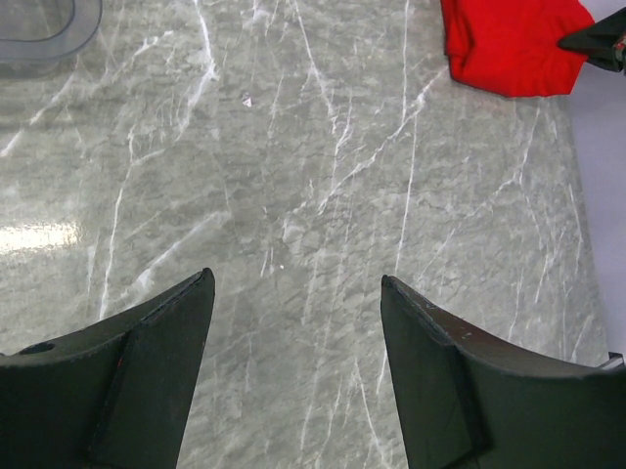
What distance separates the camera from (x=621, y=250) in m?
0.641

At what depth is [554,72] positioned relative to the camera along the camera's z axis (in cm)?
55.1

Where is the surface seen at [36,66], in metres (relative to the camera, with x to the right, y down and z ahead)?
(-0.204, -0.126, 0.281)

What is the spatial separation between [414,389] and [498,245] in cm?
48.5

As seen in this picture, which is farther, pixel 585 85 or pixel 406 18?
pixel 585 85

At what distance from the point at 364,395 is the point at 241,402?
5.29 inches

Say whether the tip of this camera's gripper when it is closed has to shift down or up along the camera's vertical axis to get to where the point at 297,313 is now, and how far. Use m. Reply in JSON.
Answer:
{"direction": "down", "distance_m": 0.056}

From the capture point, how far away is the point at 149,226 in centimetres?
31.0

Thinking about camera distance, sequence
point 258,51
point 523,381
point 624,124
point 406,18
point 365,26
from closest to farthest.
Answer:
point 523,381
point 258,51
point 365,26
point 406,18
point 624,124

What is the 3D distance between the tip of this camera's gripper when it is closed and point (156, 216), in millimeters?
207

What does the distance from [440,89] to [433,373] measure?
0.491 metres

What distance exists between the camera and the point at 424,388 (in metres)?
0.093

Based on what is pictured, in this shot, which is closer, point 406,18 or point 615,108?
point 406,18

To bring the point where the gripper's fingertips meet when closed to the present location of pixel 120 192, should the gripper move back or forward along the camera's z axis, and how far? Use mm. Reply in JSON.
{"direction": "forward", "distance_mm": 152}

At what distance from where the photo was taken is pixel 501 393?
0.182 feet

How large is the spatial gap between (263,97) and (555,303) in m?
0.531

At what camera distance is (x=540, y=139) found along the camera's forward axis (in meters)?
0.608

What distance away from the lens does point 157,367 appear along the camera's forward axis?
9.7cm

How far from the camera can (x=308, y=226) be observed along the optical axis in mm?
383

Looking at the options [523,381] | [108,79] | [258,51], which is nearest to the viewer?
[523,381]

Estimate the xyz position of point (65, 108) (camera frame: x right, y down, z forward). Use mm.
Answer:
(-187, -97, 288)

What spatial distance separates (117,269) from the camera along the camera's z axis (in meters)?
0.296

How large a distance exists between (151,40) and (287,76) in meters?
0.129

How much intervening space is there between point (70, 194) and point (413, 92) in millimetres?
390

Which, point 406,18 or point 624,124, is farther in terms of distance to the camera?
point 624,124

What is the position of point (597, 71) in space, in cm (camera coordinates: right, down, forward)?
(47.9, -27.7, 63.5)

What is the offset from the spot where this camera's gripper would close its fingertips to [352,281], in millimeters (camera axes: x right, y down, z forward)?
(49, 30, 254)
